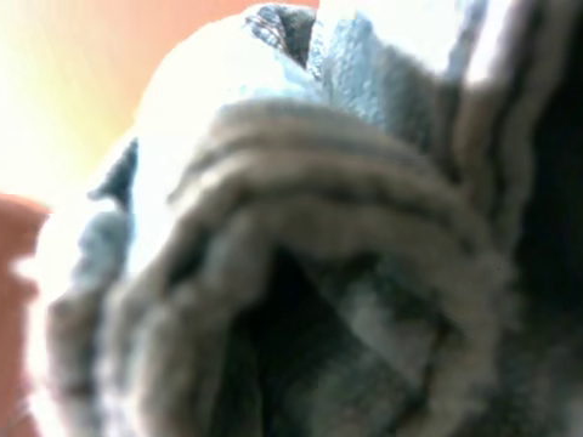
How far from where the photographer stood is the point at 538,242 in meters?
0.076

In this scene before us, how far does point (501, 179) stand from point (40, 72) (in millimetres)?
399

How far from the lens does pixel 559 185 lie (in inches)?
2.93

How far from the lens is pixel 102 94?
14.36 inches

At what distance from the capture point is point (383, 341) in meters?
0.071

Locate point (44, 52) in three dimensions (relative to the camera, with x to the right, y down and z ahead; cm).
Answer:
(-20.3, -13.7, 33.3)

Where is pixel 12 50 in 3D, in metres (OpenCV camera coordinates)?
(-0.230, -0.140, 0.337)

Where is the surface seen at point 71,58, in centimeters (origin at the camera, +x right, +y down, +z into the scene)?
(-18.2, -13.3, 33.5)

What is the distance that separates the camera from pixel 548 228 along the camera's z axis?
0.248ft

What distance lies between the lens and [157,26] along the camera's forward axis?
0.291 metres

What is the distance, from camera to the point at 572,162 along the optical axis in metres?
0.073

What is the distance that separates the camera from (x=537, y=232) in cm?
7.6

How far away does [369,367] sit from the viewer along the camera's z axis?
0.070 m

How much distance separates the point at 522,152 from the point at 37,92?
427mm
